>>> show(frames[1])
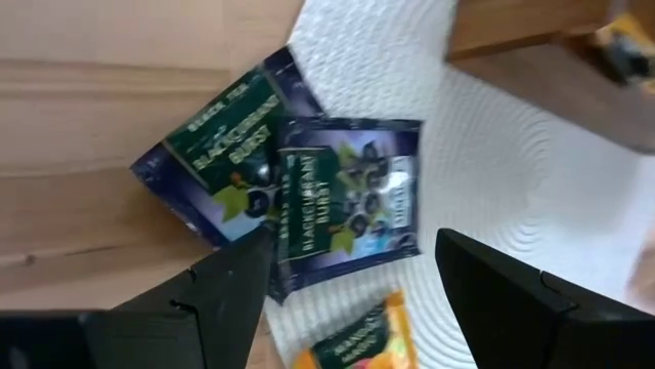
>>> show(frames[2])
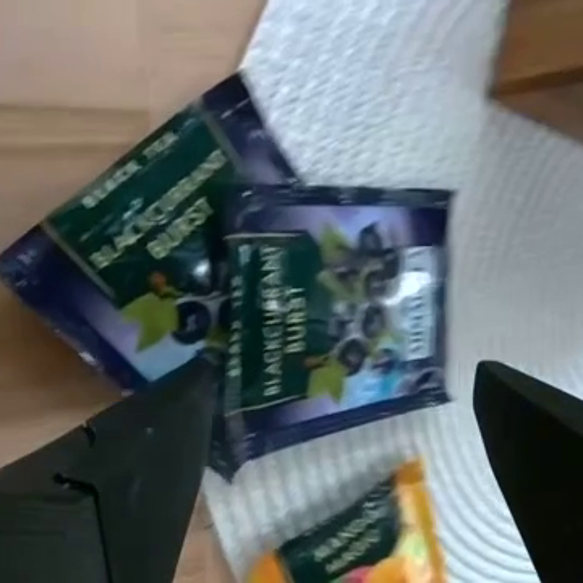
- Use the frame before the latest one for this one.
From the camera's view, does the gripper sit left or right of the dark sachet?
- Right
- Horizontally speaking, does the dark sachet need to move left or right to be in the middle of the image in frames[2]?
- Right
